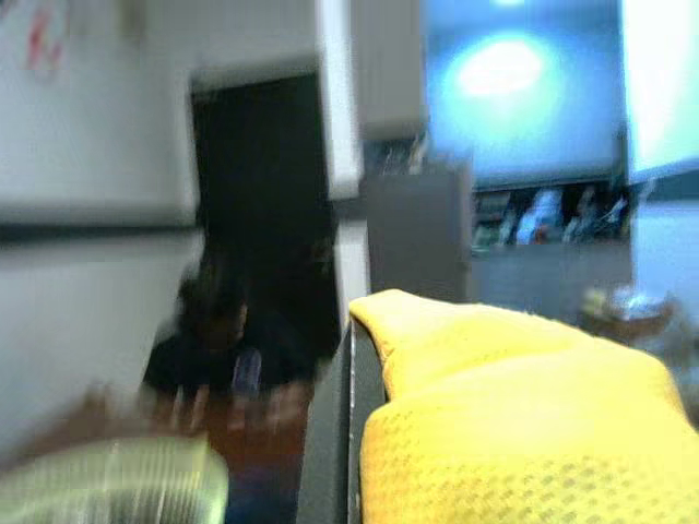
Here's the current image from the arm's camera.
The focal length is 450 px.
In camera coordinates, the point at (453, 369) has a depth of 7 centimeters.
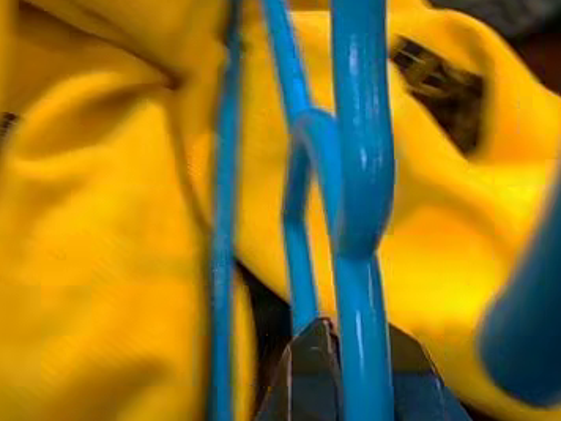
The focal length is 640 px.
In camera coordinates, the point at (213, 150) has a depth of 17 centimeters.
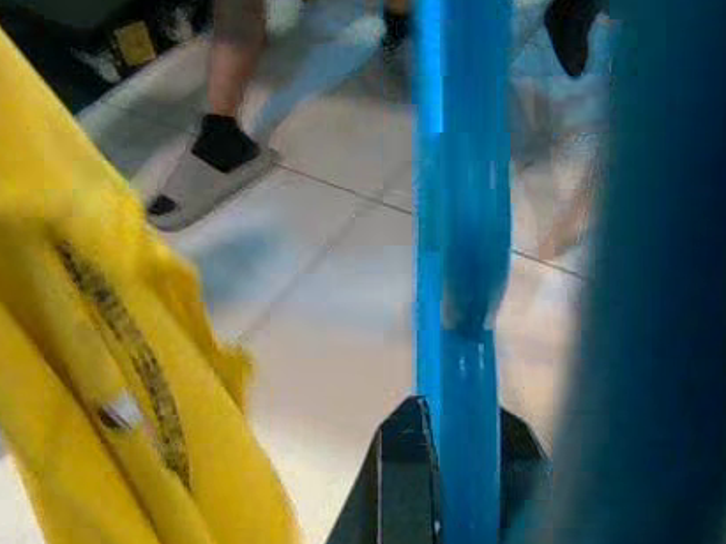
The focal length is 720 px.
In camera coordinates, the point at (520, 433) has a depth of 8 centimeters.
